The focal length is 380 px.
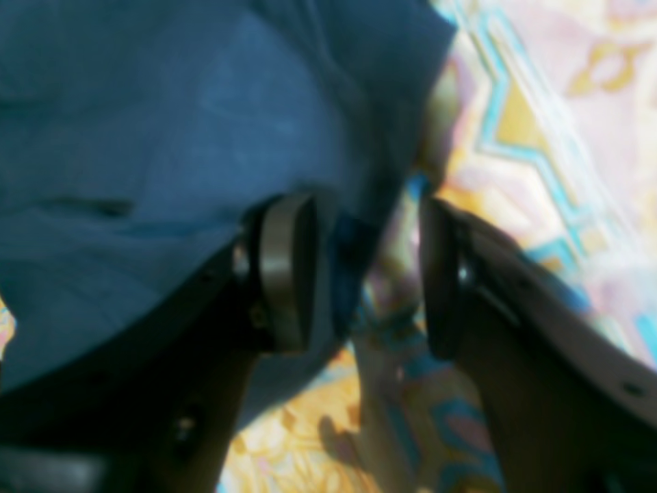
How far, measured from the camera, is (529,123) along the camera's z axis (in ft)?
0.336

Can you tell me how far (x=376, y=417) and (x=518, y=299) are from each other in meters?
0.082

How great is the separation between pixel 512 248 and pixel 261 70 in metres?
0.108

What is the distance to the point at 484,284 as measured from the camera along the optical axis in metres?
0.077

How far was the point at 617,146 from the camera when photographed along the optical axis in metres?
0.091

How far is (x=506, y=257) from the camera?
0.083 metres

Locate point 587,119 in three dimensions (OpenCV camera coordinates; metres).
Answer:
(0.070, -0.034, 0.095)

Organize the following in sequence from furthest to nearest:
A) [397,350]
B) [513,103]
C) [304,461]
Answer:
[304,461] > [397,350] > [513,103]

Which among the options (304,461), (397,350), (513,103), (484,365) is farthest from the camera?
(304,461)

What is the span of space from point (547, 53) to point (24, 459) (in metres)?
0.134

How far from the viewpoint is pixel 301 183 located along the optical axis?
0.132 m

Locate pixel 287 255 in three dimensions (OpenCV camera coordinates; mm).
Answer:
(-9, 2, 87)

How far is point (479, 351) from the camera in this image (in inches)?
3.24

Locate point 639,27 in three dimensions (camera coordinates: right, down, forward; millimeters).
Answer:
(79, -56, 88)

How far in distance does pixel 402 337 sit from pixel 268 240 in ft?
0.209

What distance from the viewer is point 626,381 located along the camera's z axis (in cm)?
5.1

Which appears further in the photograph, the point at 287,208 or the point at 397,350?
the point at 397,350

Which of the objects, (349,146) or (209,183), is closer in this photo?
(349,146)

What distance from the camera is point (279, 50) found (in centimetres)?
13.6

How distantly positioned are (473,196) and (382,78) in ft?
0.151

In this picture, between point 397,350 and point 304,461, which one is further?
point 304,461

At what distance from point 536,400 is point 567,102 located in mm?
80

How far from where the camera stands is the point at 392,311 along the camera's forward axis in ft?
0.420
